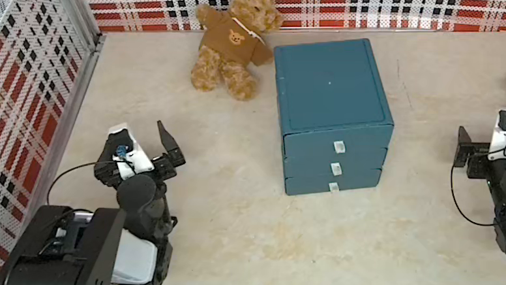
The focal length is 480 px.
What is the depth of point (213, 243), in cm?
88.7
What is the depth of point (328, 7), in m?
1.25
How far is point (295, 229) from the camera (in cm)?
91.4
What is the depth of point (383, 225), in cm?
91.0
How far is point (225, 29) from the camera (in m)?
1.12
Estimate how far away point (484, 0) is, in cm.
121.9
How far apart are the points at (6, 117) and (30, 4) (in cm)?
25.2
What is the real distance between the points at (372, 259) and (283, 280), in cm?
16.5
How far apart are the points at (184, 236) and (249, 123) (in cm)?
27.8
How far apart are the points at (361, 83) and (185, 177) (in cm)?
41.2
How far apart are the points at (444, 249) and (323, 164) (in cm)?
27.7
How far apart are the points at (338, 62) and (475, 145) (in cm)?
28.5
